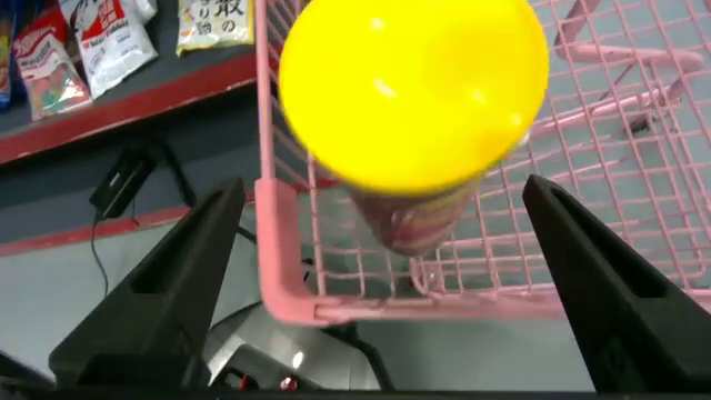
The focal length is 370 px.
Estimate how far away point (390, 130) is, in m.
0.084
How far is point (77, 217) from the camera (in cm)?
110.2
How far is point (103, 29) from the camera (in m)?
0.572
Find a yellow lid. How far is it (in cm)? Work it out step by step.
Location: (413, 76)
Opposite edges: (280, 97), (542, 97)
Apparent span = 542 - 280 = 262 px
True span ≈ 6.5 cm
Depth = focal length · true span / apparent span = 370 · 6.5 / 262 = 9.2 cm
